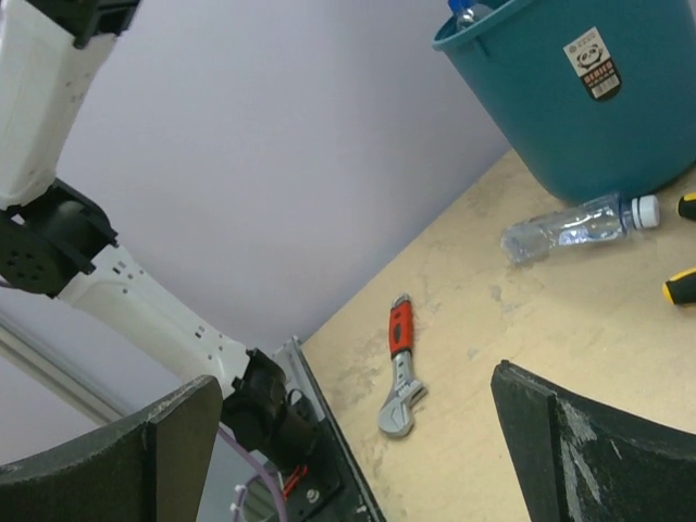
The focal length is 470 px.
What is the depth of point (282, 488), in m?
0.504
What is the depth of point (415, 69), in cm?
75.9
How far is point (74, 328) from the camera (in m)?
0.739
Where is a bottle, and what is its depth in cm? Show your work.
Position in the image: (599, 222)
Opposite edges: (501, 246), (658, 205)
Apparent size = √((658 - 501)² + (246 - 205)²) = 162 px
Actual size ≈ 15.9 cm
Depth = focal length · actual size / apparent size = 470 · 15.9 / 162 = 46.1 cm
